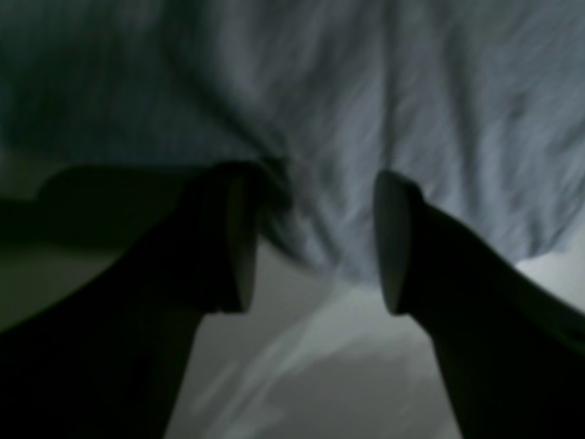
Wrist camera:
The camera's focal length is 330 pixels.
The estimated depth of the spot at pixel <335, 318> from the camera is 160 millimetres.
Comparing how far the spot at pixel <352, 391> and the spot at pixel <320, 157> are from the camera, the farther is the spot at pixel <352, 391>.
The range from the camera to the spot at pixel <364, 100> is 113 millimetres.
